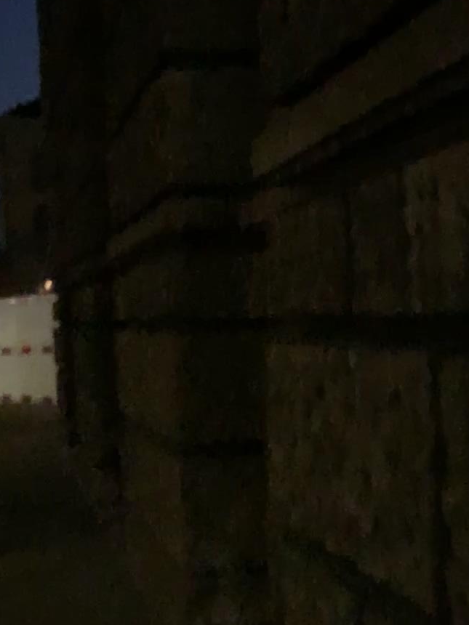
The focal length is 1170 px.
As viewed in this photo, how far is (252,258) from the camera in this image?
4.38 metres

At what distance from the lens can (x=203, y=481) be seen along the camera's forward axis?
4756 millimetres

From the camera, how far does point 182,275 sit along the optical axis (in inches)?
184

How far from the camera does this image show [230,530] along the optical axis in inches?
186

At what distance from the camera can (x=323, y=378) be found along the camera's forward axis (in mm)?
2593

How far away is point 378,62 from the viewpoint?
192 cm

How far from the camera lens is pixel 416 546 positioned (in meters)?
2.01

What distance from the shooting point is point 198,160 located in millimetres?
4589

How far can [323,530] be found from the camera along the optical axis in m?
2.58
